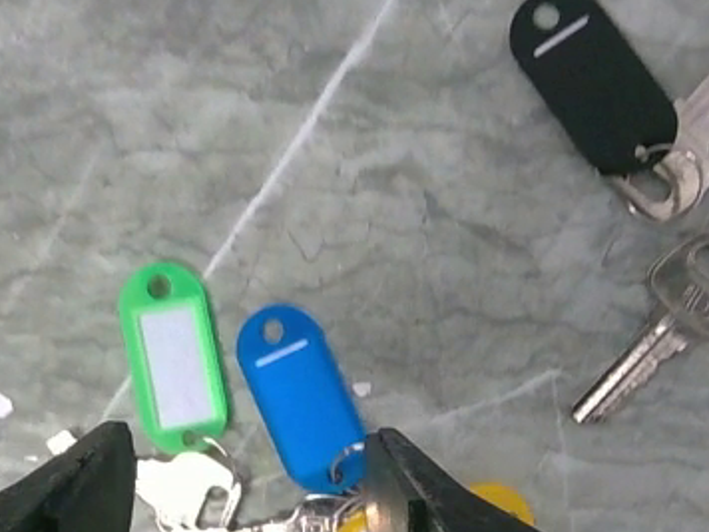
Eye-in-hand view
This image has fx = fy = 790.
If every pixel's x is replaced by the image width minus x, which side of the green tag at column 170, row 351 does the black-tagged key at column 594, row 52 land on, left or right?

Left.

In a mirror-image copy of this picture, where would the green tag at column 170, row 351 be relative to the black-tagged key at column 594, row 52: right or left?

Right.

